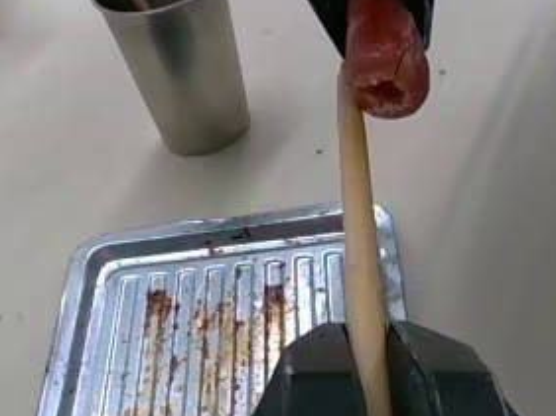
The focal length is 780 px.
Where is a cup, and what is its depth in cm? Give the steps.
Pixel: (172, 46)
Edges: (120, 53), (233, 34)
Size in the image = sqrt((233 - 120)^2 + (53 - 34)^2) = 115 px
Physical size ≈ 5.1 cm
Distance = focal length * physical size / size in the image = 780 * 5.1 / 115 = 34.6 cm
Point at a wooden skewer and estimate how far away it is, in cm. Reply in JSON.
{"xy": [359, 247], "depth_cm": 11.0}
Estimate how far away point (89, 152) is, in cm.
40.8
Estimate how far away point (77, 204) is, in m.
0.38
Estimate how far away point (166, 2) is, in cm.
36.8
